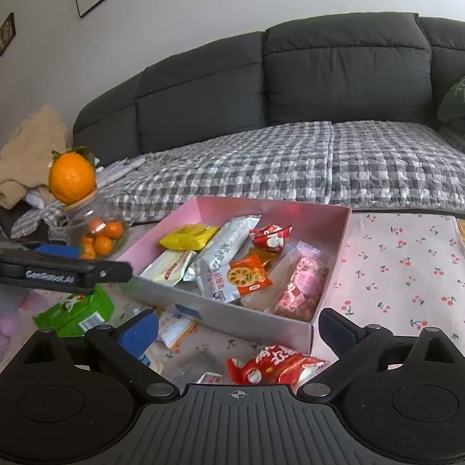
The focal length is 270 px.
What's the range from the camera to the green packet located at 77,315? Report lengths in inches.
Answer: 11.2 in
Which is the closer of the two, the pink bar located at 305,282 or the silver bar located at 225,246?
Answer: the pink bar
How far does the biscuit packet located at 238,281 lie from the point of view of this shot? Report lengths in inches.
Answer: 10.7 in
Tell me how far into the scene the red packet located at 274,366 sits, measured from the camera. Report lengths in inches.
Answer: 7.0 in
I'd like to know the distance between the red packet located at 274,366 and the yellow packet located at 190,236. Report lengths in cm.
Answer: 21.1 cm
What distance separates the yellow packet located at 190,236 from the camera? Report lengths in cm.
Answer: 34.2 cm
